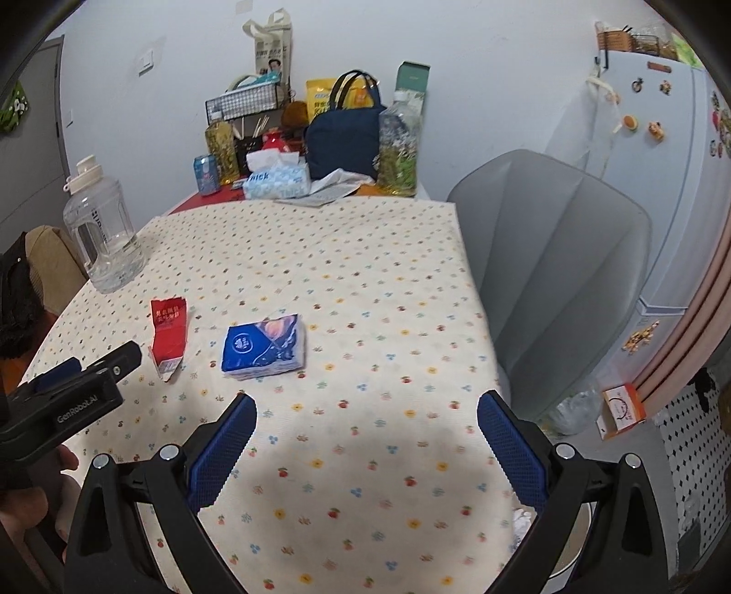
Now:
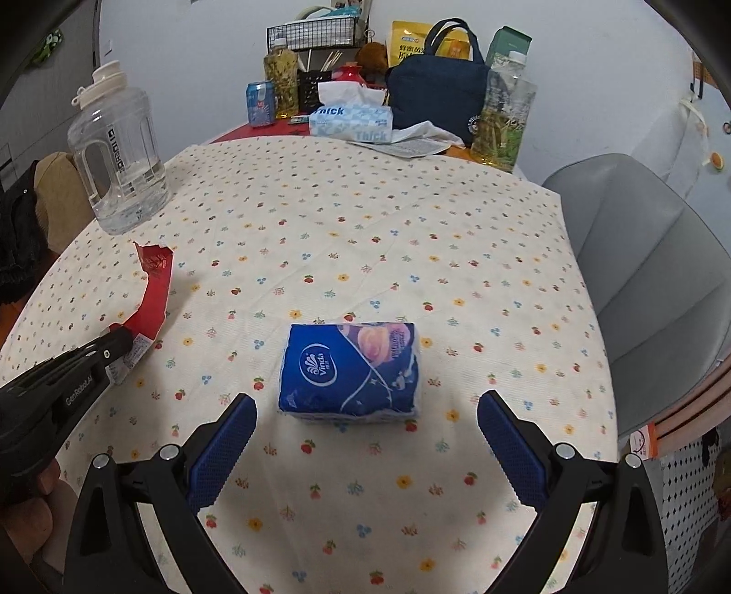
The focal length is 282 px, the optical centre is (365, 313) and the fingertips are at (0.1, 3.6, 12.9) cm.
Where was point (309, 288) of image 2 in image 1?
[242, 308]
